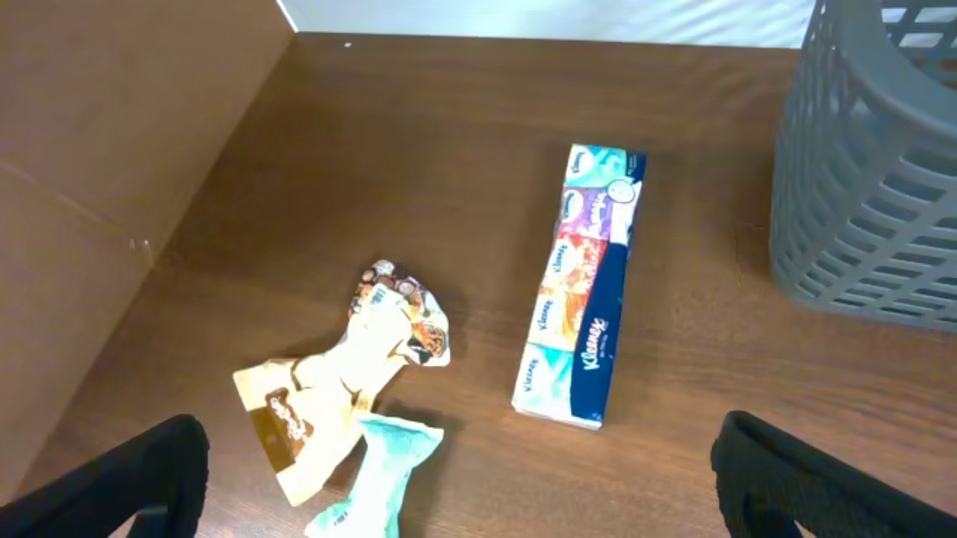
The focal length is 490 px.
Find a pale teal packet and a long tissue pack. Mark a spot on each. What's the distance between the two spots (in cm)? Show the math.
Pale teal packet: at (404, 441), depth: about 42.9 cm
Long tissue pack: at (562, 386), depth: about 39.3 cm
Difference across the image: about 14.6 cm
Depth difference = 42.9 - 39.3 = 3.6 cm
Straight-line distance = sqrt(difference across the image^2 + depth difference^2) = sqrt(14.6^2 + 3.6^2) = 15.0 cm
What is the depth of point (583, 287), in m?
0.42
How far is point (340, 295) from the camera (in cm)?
53.9
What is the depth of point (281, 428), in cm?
45.3
